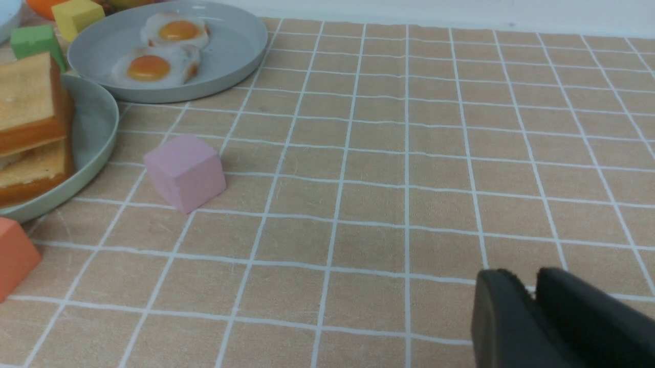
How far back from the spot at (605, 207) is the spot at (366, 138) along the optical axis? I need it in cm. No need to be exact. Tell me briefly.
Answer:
The range offset of the spot at (366, 138) beyond the spot at (605, 207) is 6 cm.
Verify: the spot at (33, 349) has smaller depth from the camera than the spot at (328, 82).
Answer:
Yes
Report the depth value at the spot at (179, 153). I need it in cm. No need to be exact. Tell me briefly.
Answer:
In this image, the depth of the spot at (179, 153) is roughly 31 cm.
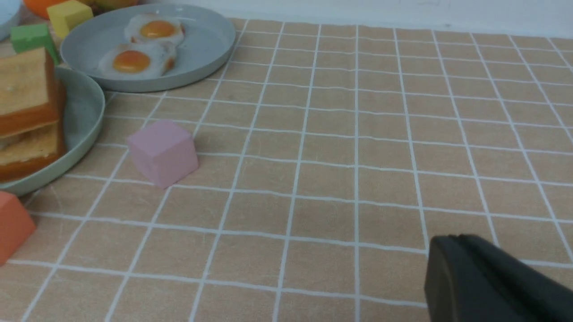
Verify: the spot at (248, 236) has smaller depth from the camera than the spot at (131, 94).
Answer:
Yes
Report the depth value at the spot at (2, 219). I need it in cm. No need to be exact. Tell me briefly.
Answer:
In this image, the depth of the spot at (2, 219) is roughly 26 cm.
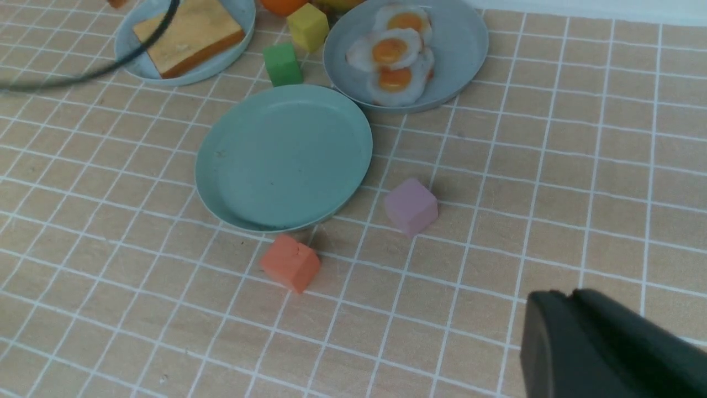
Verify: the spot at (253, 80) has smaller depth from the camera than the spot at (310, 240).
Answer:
No
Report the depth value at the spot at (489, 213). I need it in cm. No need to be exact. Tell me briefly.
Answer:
In this image, the depth of the spot at (489, 213) is roughly 47 cm.
